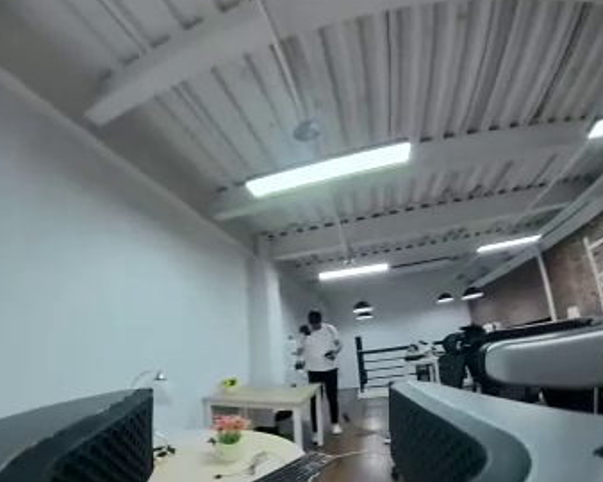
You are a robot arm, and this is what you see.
Can you tell how far the keyboard at <284, 477> is from the camera, in m? Roughly 0.74m.
Can you tell how far pixel <131, 197> is from the camera, in m? Roughly 1.85m.
Can you tell how far pixel <68, 393> is from the camera, in m? Roughly 1.07m.
Can you tell how far pixel <266, 84> is from the camera, in m? Roughly 1.80m.
Can you tell how far pixel <505, 166> is from the camera, in m? Roughly 3.00m.
Can you tell how far pixel <396, 275> is from the camera, in m? Roughly 5.98m.
Find the distance between pixel <241, 125> and the camera. [m] Roughly 2.14m.
Depth reading at pixel <84, 109>, in m? Roughly 1.36m.
